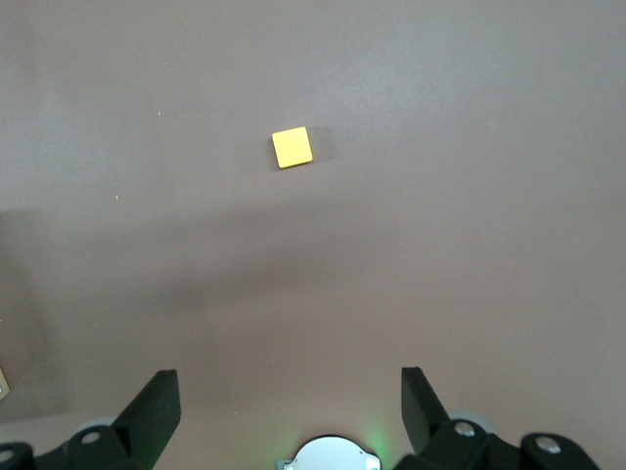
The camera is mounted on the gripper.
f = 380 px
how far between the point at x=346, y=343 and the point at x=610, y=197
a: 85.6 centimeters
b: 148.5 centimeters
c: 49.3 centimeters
c
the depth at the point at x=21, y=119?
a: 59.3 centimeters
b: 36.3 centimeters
a
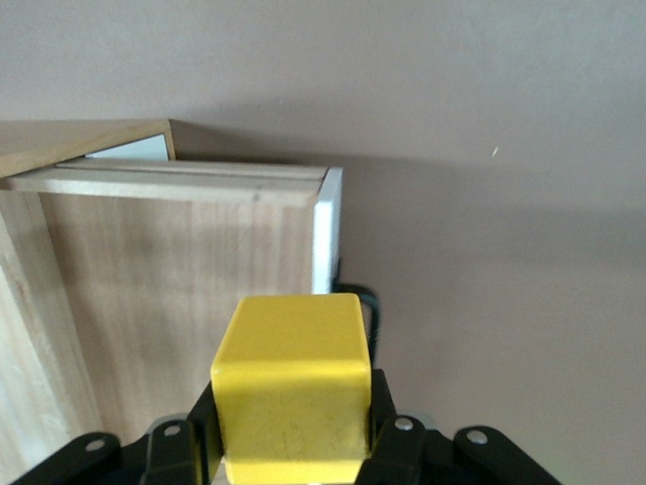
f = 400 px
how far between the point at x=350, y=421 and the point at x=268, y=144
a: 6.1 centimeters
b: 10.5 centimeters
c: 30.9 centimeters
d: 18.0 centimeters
c
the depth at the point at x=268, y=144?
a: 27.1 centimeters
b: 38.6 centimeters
b
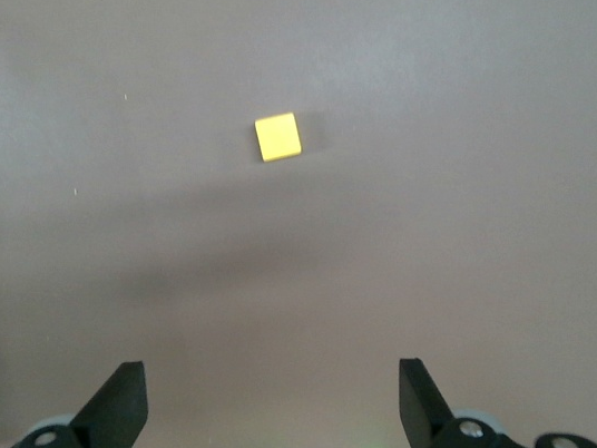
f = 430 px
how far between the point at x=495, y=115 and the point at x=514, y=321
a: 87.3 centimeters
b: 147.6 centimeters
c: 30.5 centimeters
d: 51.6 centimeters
c
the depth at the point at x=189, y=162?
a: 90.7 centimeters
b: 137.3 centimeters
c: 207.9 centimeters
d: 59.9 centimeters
d
